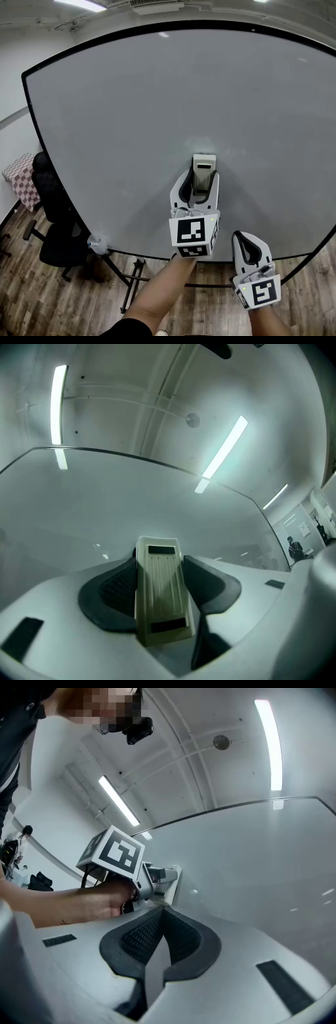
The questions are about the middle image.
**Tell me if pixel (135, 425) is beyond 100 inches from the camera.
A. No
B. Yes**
A

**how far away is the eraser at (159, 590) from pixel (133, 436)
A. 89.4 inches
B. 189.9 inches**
A

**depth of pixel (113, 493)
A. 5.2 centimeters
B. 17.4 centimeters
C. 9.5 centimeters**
B

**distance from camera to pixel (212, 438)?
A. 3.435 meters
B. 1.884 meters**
B

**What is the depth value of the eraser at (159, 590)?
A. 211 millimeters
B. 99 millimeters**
B

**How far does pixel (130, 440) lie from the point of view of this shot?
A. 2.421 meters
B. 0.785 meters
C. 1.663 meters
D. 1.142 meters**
C

